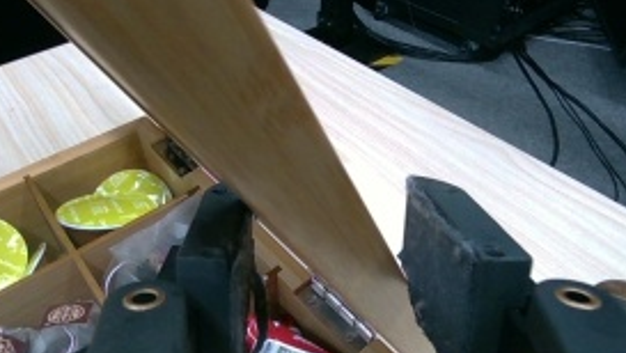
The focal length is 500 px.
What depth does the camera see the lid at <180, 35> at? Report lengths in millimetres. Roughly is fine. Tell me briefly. From where the picture was taken, the lid at <180, 35> is about 52 millimeters away.
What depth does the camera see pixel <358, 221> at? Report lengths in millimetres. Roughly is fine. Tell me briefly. From where the picture was taken, pixel <358, 221> is about 81 millimeters away.
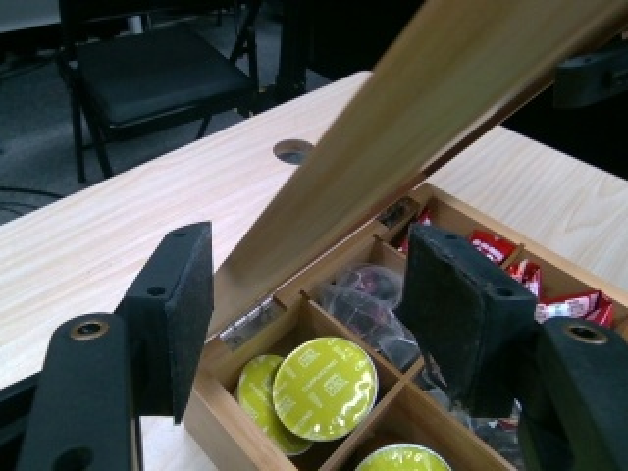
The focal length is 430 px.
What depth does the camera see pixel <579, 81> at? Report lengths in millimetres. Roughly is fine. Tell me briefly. From where the picture was taken, pixel <579, 81> is about 208 millimeters away.
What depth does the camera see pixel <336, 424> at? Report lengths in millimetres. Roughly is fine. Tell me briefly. From where the picture was taken, pixel <336, 424> is about 197 millimeters away.
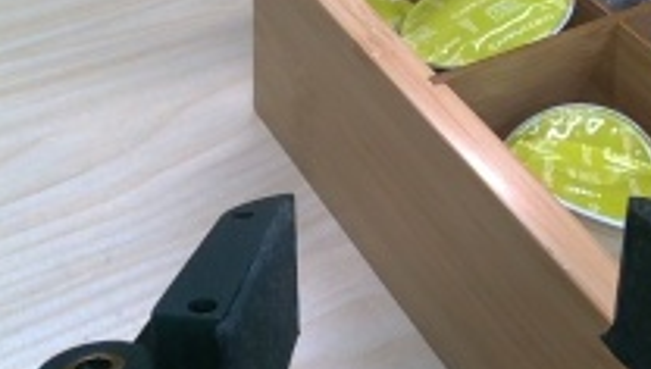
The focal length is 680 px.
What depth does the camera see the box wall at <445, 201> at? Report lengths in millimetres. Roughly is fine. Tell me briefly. From where the picture was taken, the box wall at <445, 201> is about 168 millimeters away.
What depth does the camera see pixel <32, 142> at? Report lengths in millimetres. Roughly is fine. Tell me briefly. From where the picture was taken, pixel <32, 142> is about 248 millimeters away.
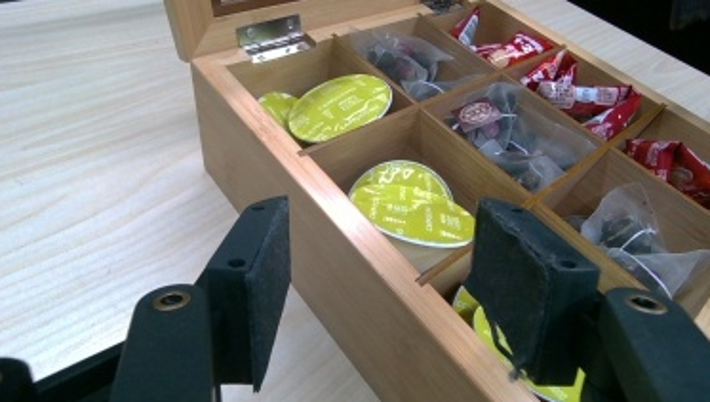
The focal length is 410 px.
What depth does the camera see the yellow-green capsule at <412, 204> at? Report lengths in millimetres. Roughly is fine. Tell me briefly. From where the picture was taken, the yellow-green capsule at <412, 204> is about 174 millimeters away.
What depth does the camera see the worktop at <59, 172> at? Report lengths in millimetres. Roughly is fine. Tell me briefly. From where the picture was taken, the worktop at <59, 172> is about 232 millimeters away.
